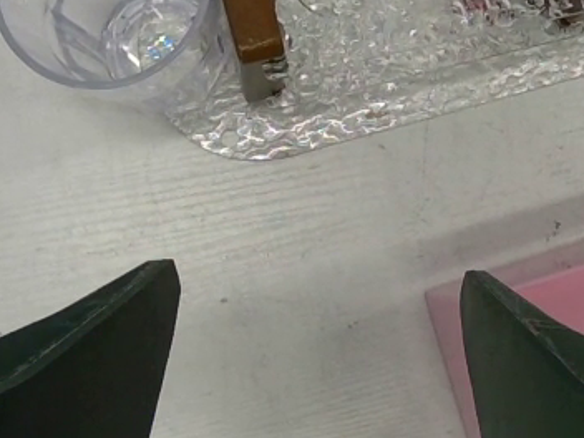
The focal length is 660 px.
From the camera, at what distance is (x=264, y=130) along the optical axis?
336mm

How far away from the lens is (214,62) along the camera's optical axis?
1.050 feet

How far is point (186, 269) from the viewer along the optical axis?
33.4 cm

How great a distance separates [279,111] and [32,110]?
0.12 meters

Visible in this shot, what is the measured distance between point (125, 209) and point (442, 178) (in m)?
0.16

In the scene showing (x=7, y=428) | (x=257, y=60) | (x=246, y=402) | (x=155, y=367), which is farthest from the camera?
(x=246, y=402)

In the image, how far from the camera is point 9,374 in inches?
3.41

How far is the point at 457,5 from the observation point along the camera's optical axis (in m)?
0.34

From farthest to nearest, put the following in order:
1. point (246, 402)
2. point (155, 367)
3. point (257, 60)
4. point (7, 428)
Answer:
point (246, 402) > point (257, 60) > point (155, 367) > point (7, 428)

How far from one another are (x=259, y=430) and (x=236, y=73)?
17.8 cm

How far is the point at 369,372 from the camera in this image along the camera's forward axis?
1.096 feet

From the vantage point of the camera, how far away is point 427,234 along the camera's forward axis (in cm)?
33.8

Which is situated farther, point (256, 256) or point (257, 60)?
point (256, 256)

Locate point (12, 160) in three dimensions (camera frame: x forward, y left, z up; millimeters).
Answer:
(334, 139, 30)

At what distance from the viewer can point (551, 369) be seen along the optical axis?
0.09 meters

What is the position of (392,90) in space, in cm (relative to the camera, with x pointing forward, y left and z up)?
(33.8, -5.3, 6.7)

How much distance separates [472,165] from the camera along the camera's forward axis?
0.34 metres

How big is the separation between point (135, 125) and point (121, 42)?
0.04 meters

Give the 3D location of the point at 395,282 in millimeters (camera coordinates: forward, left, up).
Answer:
(337, -54, -33)

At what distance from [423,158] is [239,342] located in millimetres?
134

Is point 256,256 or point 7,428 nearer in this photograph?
point 7,428

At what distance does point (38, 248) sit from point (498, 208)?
0.24 metres

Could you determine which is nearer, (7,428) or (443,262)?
(7,428)
